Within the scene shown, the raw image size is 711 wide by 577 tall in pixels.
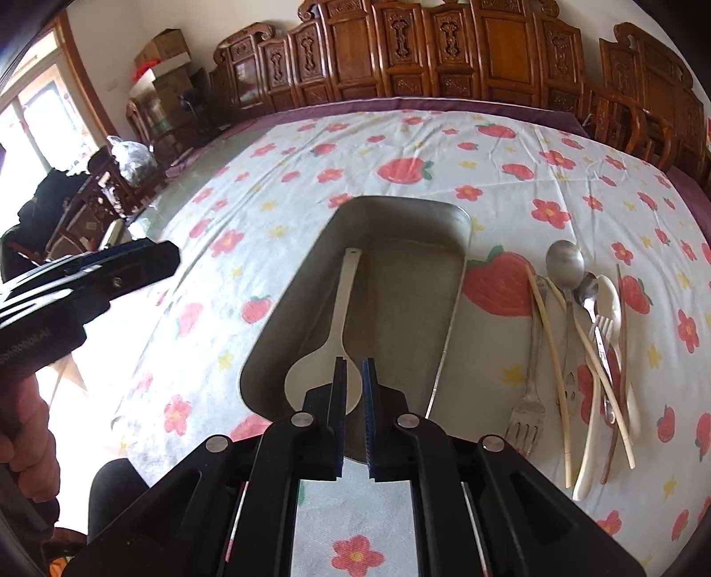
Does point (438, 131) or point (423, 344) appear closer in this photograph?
point (423, 344)

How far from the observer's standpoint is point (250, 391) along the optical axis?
170 millimetres

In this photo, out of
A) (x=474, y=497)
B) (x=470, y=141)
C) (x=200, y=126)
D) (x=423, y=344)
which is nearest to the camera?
(x=474, y=497)

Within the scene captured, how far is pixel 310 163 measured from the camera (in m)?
0.44

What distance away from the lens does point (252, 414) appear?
205 mm

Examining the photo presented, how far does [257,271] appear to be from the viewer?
0.30m

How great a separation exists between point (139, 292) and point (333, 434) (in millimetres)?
452

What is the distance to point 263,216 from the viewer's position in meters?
0.37

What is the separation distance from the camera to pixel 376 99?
3.215 ft

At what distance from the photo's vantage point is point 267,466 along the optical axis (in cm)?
5.9

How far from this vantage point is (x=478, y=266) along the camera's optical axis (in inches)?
9.41

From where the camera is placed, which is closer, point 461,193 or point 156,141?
point 461,193

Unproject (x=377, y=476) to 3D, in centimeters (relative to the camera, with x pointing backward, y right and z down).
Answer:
(-6.7, 0.7, 5.1)

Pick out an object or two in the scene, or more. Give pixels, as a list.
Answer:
- metal tray (460, 266)

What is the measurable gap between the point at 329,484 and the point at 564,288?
10.22 inches

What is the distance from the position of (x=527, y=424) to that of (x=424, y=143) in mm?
436

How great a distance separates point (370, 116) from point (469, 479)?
2.242ft

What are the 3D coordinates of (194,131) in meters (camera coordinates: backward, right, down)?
(-1.272, -1.012, -1.069)
